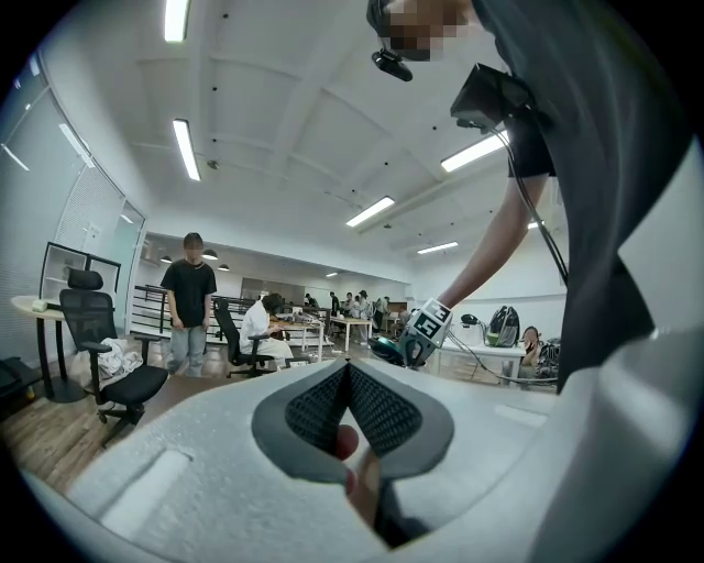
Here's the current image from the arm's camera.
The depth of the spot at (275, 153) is 259.8 centimetres.
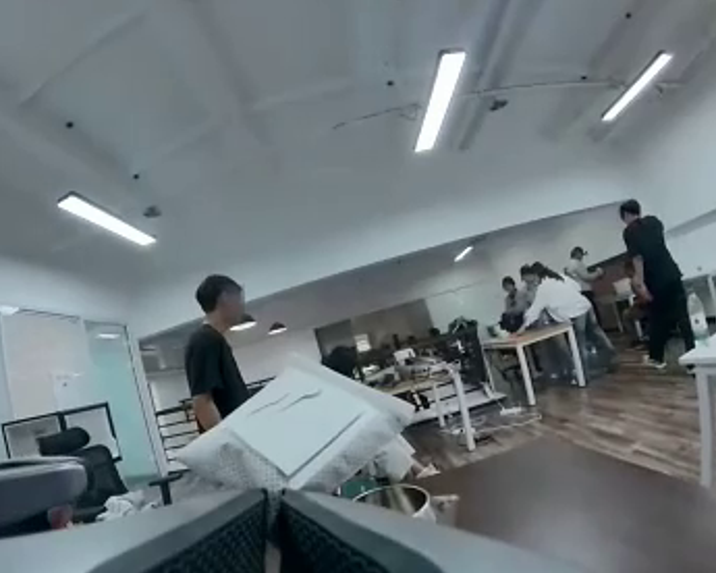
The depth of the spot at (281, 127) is 349.0 centimetres.
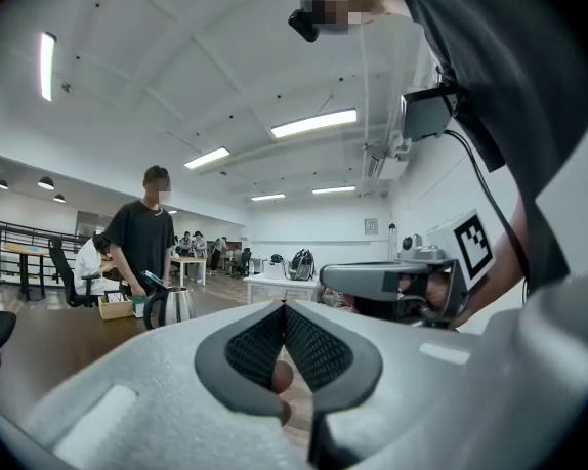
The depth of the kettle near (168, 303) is 46.6 centimetres.
